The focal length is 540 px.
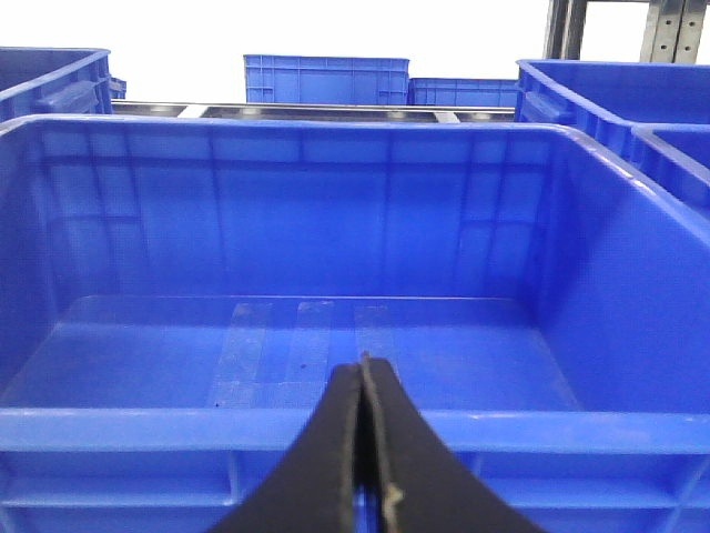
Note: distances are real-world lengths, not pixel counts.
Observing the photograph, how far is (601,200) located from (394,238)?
0.17 m

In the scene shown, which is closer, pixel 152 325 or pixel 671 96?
pixel 152 325

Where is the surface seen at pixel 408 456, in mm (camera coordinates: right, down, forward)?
(8, 29, 77)

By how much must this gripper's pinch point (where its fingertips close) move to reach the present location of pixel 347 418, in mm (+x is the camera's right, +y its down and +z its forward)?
(-4, -5, -28)

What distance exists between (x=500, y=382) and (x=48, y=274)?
0.36m

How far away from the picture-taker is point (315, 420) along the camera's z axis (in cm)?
8.9

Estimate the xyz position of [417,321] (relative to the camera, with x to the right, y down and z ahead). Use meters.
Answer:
(0.056, 0.057, 0.465)

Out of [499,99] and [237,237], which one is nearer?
[237,237]

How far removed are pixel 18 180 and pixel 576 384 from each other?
1.392 feet

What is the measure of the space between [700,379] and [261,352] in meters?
0.29

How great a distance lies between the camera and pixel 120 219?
449 mm

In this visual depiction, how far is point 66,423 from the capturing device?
0.16 meters

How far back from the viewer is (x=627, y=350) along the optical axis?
32.6cm

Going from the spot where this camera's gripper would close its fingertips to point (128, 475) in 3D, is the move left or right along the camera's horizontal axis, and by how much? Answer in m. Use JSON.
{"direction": "left", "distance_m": 0.070}

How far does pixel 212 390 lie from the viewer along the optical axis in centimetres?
38.9

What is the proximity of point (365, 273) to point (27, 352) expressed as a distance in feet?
0.88

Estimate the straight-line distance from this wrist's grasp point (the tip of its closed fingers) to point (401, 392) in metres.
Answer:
0.02

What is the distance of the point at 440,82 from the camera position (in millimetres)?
1753

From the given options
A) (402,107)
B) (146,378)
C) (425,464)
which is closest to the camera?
(425,464)

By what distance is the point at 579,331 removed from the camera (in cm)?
38.7

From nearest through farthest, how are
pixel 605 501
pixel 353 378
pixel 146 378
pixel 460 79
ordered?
1. pixel 353 378
2. pixel 605 501
3. pixel 146 378
4. pixel 460 79

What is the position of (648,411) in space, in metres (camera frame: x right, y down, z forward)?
(0.163, 0.086, 0.303)

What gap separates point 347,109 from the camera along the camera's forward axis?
43.36 inches

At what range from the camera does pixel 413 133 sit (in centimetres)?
42.2

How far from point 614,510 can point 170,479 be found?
14.4 centimetres

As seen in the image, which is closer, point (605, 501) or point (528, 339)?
point (605, 501)

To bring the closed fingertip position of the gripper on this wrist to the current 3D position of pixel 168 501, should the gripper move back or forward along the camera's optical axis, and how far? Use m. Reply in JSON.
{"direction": "forward", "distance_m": 0.049}
